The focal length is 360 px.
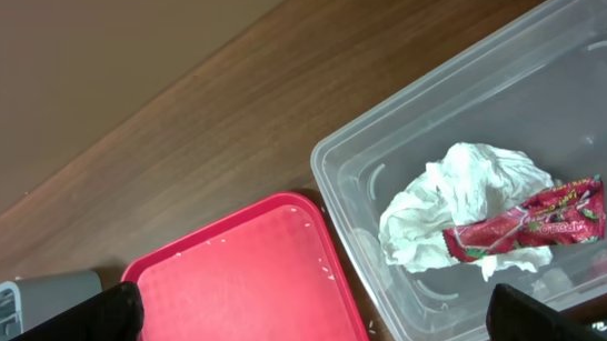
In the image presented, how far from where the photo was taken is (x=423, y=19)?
1.309ft

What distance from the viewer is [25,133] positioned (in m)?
0.497

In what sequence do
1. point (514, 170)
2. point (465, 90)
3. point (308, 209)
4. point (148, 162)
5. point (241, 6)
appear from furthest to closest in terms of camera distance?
1. point (148, 162)
2. point (241, 6)
3. point (308, 209)
4. point (465, 90)
5. point (514, 170)

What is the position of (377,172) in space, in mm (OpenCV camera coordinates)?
(79, 2, 383)

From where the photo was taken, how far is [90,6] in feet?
1.214

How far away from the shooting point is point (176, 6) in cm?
41.0

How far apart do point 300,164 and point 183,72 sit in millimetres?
231

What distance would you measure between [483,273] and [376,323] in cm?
11.7

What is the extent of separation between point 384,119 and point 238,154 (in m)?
0.218

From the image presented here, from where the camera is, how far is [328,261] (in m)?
0.388

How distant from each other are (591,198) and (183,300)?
1.445 ft

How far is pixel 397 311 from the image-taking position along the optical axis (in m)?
0.276

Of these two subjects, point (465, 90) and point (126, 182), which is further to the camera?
point (126, 182)

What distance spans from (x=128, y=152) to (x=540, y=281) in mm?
532

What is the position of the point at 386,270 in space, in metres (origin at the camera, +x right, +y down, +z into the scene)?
(0.083, 0.099, 0.357)

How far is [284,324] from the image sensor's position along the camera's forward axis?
1.296 ft

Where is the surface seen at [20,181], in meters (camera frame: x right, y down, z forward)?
(-0.447, 0.017, 0.580)

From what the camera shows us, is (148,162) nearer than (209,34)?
No

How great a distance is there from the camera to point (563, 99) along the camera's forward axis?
32.7cm

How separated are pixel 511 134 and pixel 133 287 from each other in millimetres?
352

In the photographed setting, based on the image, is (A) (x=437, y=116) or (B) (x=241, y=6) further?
(B) (x=241, y=6)

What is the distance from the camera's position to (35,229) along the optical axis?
58.4 cm

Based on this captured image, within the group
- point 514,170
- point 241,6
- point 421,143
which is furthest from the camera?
point 241,6
